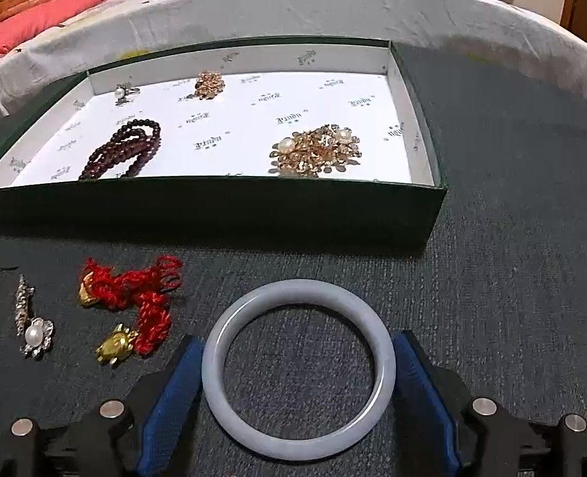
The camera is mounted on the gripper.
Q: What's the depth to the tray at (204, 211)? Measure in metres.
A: It's roughly 0.153 m from the lens.
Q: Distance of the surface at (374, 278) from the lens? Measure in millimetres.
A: I'd say 141 mm.
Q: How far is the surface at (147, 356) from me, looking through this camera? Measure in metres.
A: Estimated at 0.122 m.
